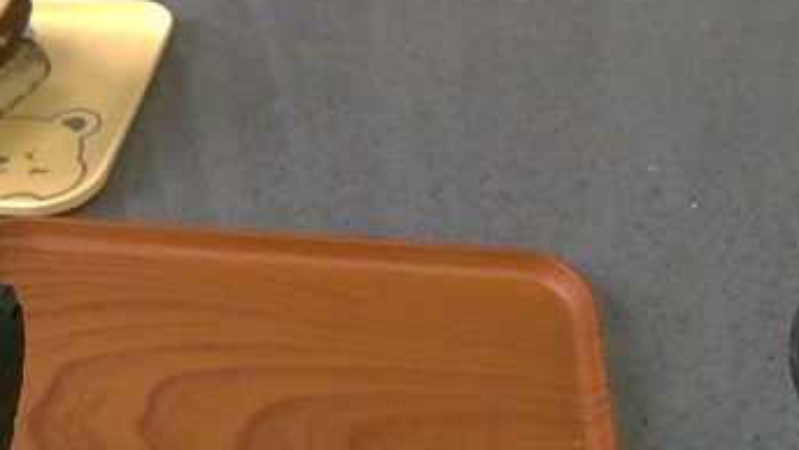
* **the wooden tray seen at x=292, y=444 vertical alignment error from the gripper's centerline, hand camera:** down: 0.23 m
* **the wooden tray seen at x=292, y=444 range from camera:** 0.36 m
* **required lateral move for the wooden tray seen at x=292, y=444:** left
